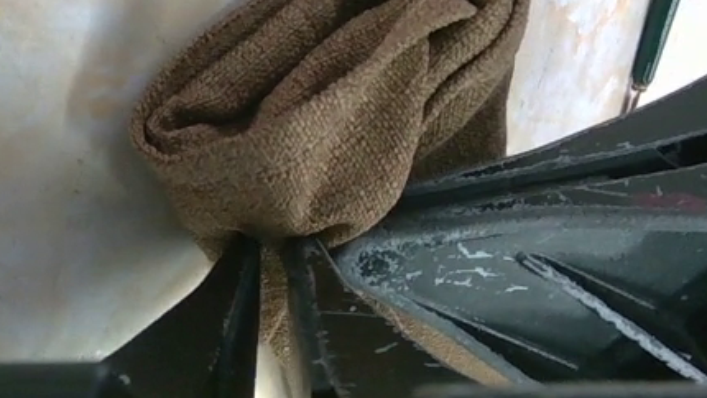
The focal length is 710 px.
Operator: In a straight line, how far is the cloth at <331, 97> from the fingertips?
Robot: 42 mm
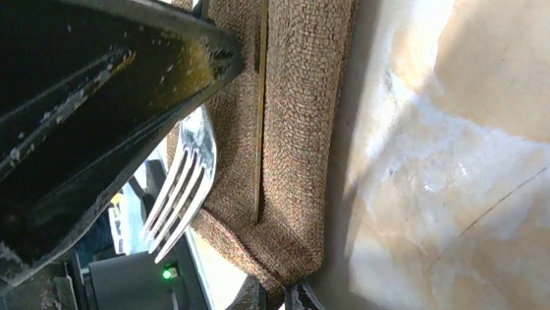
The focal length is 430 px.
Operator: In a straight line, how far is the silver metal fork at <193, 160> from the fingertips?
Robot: 50 mm
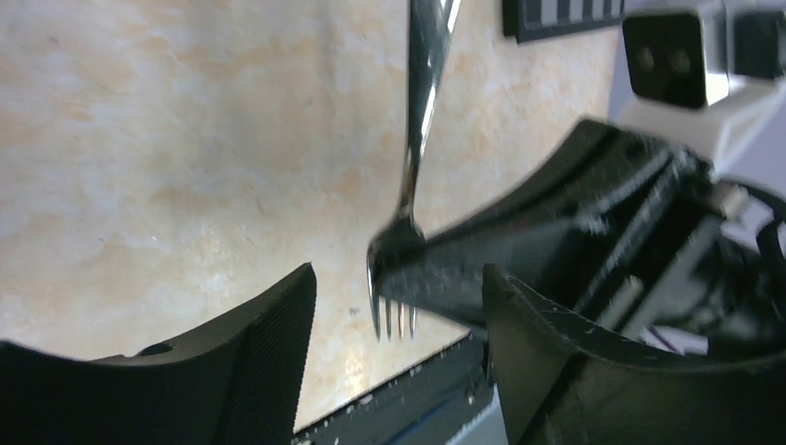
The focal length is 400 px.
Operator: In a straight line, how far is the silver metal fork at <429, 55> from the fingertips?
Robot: 77 mm
